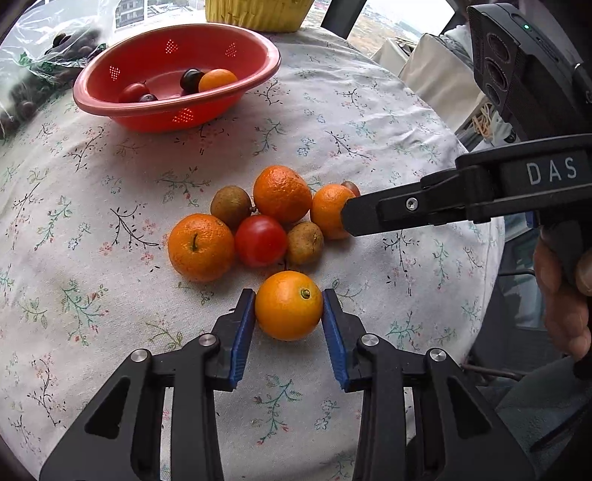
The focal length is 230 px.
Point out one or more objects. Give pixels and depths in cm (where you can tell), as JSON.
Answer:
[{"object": "clustered fruits", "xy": [274, 218], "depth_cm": 13.9}, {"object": "floral tablecloth", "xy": [89, 281]}]

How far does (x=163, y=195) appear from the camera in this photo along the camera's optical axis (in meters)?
0.143

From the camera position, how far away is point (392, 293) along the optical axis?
0.171 m

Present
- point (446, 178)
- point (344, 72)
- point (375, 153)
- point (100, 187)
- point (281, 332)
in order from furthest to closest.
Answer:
point (344, 72)
point (375, 153)
point (100, 187)
point (281, 332)
point (446, 178)

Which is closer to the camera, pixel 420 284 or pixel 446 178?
pixel 446 178

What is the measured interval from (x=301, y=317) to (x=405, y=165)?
0.704ft

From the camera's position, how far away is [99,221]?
0.119 metres

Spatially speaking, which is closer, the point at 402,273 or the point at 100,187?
the point at 100,187

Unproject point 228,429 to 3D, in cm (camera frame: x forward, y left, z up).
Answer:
(10.2, 4.0, -11.7)

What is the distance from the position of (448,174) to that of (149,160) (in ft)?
0.632

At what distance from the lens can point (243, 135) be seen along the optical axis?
0.182 metres

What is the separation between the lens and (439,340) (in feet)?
0.557

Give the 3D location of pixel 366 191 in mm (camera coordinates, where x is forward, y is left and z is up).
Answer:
(193, -61, 43)

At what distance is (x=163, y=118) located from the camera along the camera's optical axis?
0.130 metres

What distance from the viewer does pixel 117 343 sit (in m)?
0.098

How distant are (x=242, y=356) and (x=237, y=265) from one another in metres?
0.070

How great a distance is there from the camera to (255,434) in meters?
0.105

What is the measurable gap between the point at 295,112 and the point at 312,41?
27.8 cm
